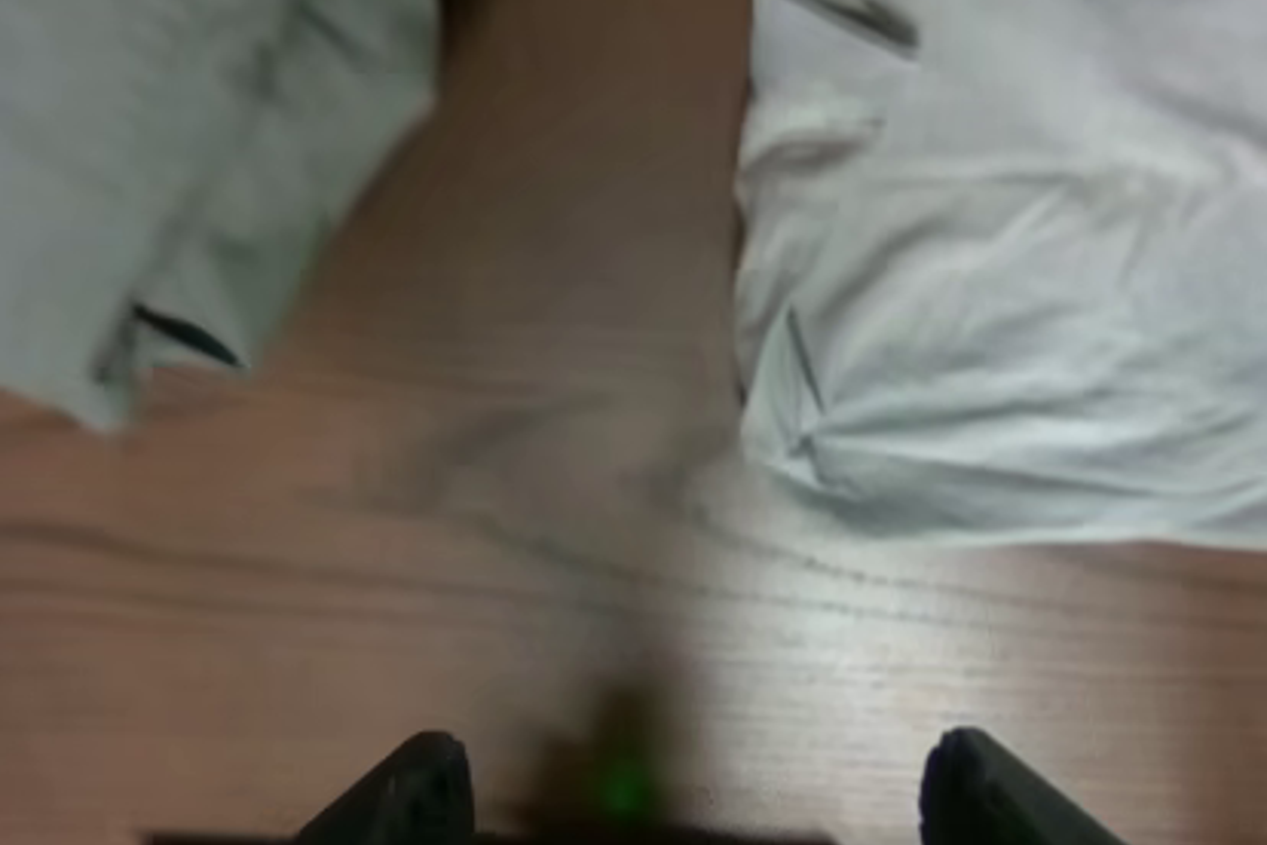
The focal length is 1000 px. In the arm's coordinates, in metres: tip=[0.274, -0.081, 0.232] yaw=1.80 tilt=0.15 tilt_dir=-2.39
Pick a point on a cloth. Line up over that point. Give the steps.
Cloth: at (74, 78)
Spot straight below the gripper: (754, 300)
Gap right in the image: about -0.140 m
Gap up in the image: about 0.064 m
Image right, in the arm's axes = (cos(yaw), sin(yaw)) = (cos(1.80), sin(1.80)) = (-0.227, 0.974)
Image up, in the arm's axes = (-sin(yaw), cos(yaw)) = (-0.974, -0.227)
Move = gap right * image right + gap up * image up = -0.140 * (-0.227, 0.974) + 0.064 * (-0.974, -0.227) = (-0.031, -0.151) m
Goal = tip + move = (0.274, -0.081) + (-0.031, -0.151) = (0.243, -0.232) m
Length of the move = sqrt((-0.031)^2 + (-0.151)^2) = 0.154 m
Already lined up (within 0.02 m)? 0.154 >= 0.02, so no
